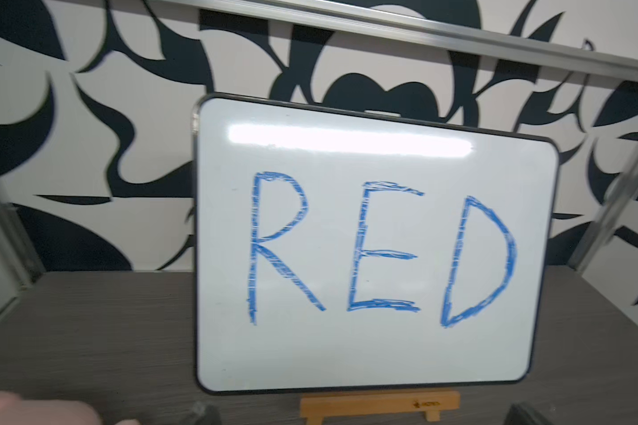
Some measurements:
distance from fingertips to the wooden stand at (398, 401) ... 0.298 m.
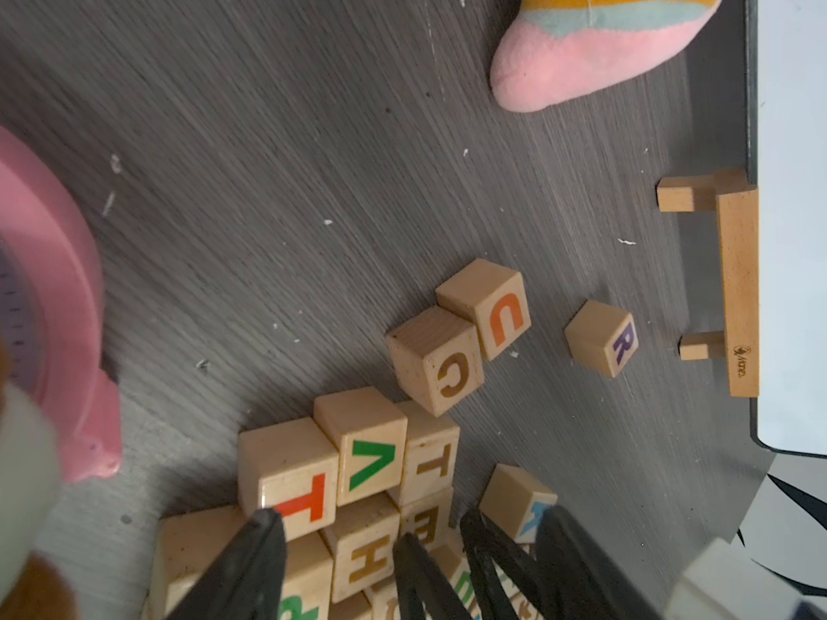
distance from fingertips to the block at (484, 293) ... 0.109 m.
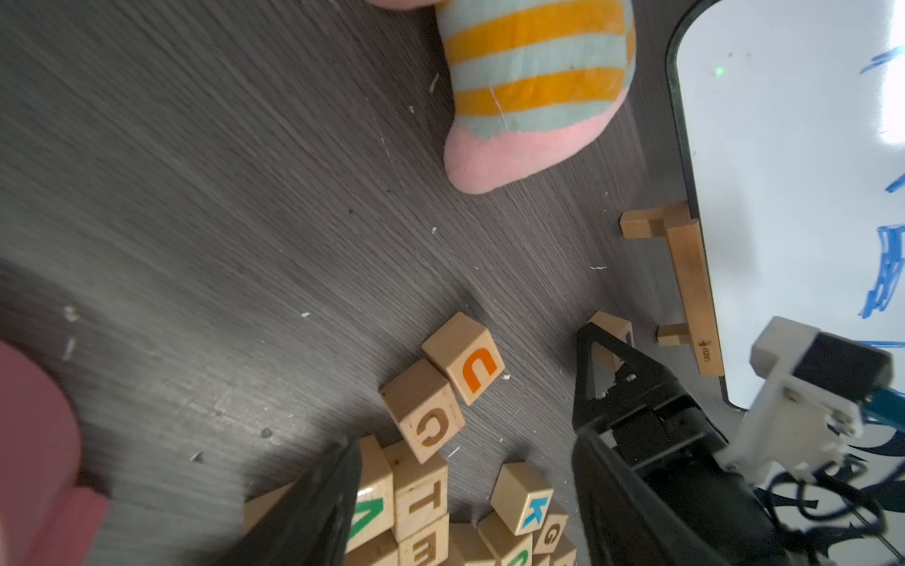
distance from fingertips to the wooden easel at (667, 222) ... 0.217 m.
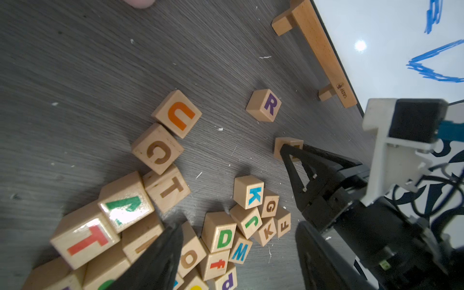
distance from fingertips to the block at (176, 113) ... 0.098 m.
